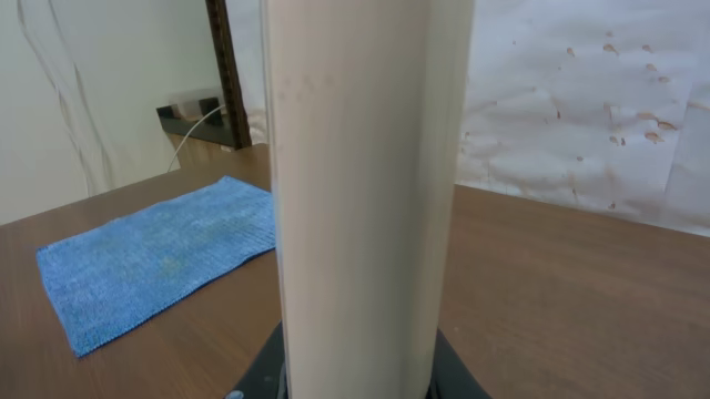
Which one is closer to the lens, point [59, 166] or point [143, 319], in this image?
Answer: Point [143, 319]
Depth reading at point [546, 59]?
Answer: 40.7 cm
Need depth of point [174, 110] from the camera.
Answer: 135.9 cm
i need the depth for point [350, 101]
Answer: 4.5 cm
